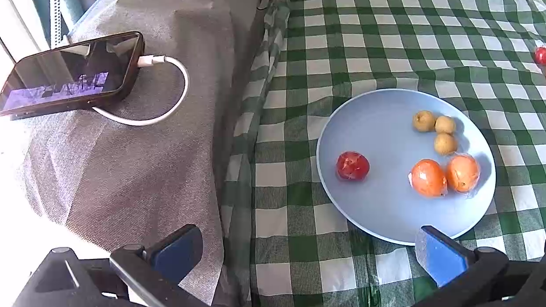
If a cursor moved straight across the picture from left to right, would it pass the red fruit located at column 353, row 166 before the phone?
no
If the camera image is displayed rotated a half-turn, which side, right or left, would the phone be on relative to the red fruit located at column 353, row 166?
right
